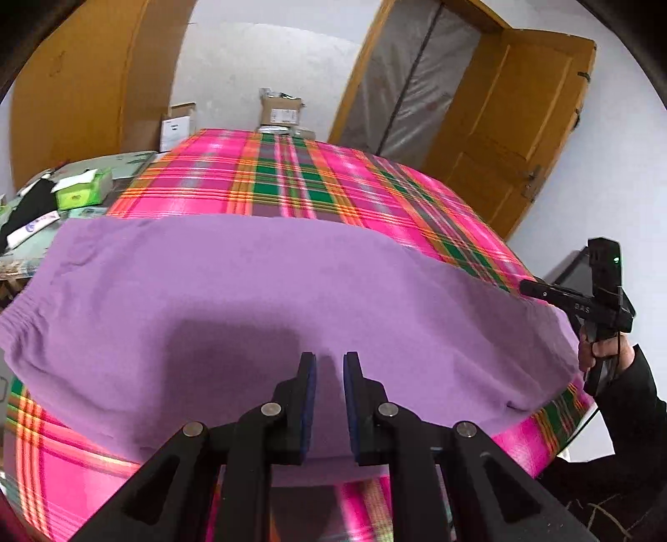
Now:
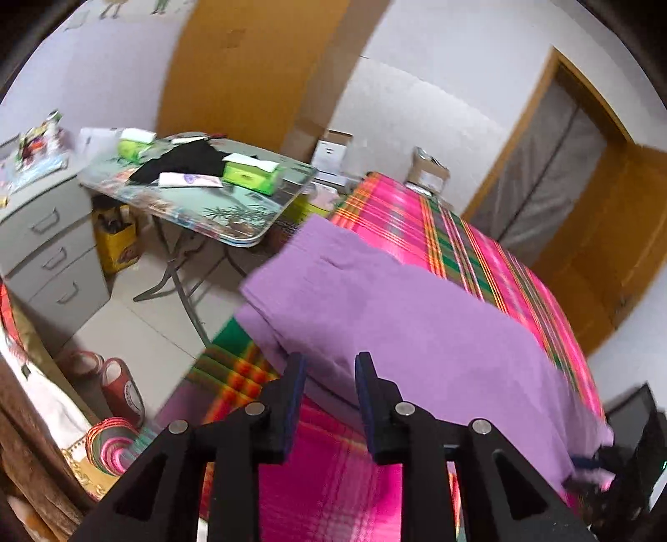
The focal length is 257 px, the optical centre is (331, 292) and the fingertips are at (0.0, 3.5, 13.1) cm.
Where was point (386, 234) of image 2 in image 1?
[174, 192]
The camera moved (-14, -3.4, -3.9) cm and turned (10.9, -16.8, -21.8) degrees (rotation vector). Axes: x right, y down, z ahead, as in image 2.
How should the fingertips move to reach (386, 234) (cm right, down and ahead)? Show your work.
Match in image 1: (174, 192)
Lens distortion: too large to triangulate
Depth ≈ 35.6 cm
Right of the camera ≈ 7.9 cm
Down from the camera ≈ -8.2 cm
From the fingertips = (right, down, depth) - fingertips = (7.9, -8.2, 35.6) - (0.0, 3.5, 13.1) = (7.9, -11.7, 22.5) cm
Would the fingertips close on that exact spot? no
